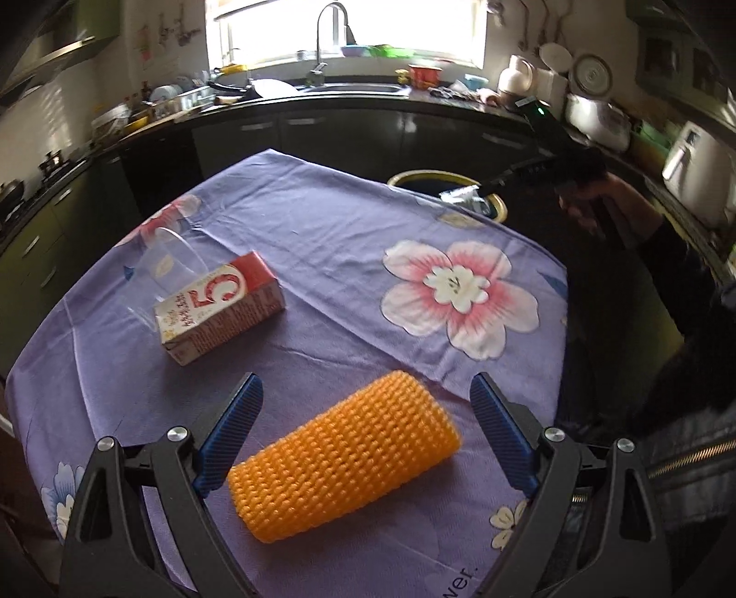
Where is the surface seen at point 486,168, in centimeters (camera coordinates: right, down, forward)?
(37.5, -41.5, 75.2)

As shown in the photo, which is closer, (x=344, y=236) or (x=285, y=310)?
(x=285, y=310)

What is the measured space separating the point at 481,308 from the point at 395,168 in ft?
2.370

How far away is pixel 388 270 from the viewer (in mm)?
283

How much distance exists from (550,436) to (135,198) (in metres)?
1.795

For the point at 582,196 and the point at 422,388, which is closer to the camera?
the point at 422,388

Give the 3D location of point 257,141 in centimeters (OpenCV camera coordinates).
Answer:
(-37.6, -55.8, 82.4)

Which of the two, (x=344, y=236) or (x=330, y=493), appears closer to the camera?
(x=330, y=493)

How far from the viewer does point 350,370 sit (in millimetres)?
210

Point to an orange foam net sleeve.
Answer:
(343, 465)

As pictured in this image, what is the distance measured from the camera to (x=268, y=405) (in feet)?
0.620

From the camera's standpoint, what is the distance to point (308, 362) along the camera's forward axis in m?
0.214

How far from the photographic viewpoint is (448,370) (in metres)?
0.209

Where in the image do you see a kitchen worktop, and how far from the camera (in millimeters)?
(322, 239), 317 millimeters

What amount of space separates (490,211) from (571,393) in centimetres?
85.3

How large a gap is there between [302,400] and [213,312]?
9.8cm

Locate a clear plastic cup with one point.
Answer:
[168,272]

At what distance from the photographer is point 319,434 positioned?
154 millimetres

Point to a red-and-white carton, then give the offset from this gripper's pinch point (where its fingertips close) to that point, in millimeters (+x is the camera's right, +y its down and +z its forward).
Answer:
(221, 308), offset (-113, -29, 72)

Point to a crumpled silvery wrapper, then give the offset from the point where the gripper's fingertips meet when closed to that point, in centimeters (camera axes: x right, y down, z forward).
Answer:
[460, 196], offset (18.6, -24.1, 37.4)

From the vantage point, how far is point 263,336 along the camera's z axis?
0.753ft

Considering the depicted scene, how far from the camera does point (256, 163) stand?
44.7 cm
